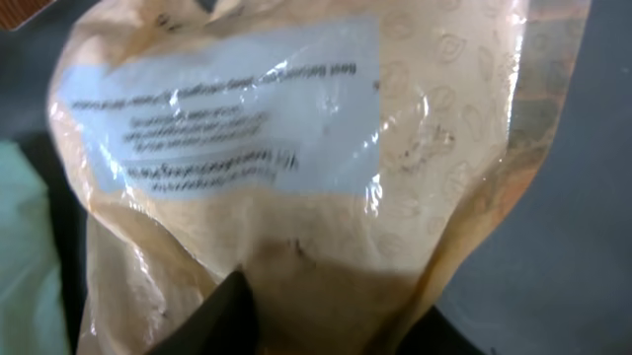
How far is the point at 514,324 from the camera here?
0.11 meters

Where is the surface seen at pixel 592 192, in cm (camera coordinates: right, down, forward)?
(9.4, 0.5, 10.9)

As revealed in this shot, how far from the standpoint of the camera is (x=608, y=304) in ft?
0.35

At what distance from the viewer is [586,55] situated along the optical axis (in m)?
0.11

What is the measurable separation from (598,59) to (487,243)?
7.3cm

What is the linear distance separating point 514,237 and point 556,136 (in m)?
0.04

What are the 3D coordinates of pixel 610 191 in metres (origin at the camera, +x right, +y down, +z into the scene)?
(0.100, 0.004, 0.108)

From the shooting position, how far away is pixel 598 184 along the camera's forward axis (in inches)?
4.27

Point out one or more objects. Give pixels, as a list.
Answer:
- blurred white label (228, 109)

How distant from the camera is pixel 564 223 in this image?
0.358 ft

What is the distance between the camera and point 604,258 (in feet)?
0.35

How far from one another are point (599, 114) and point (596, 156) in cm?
1.4

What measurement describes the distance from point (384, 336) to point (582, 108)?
0.10 metres

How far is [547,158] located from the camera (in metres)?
0.11

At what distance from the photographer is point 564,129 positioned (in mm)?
109
